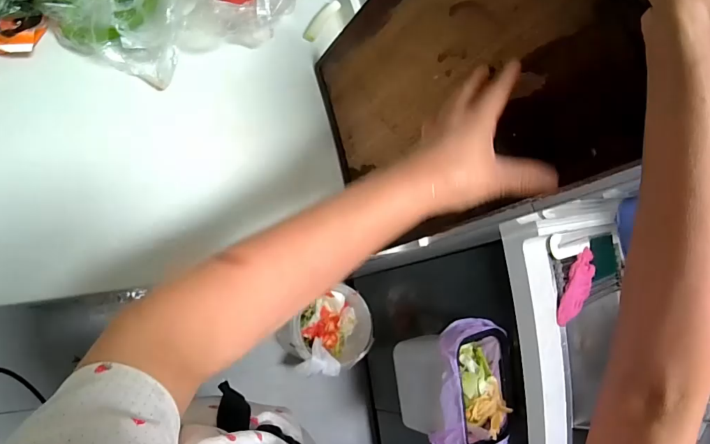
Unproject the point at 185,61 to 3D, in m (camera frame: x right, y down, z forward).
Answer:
(-0.219, -0.222, 0.519)

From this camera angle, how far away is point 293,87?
599 mm

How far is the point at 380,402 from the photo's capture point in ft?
4.271

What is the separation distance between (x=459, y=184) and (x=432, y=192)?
21 millimetres

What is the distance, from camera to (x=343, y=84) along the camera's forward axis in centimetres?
57.0

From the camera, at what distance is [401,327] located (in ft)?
4.122

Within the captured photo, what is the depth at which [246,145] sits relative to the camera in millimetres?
544

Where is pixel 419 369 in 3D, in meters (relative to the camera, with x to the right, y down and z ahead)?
(0.146, 0.312, 0.881)

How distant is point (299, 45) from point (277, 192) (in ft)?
0.802

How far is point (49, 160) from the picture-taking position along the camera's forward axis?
1.289 ft

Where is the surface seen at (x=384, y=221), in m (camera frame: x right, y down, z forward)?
(0.019, 0.000, 0.277)

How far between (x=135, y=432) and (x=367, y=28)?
50.0 cm

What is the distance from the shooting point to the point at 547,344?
2.558 feet

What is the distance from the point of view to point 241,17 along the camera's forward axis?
19.10 inches

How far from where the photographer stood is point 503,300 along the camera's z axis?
848 mm

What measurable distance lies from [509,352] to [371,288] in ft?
1.874
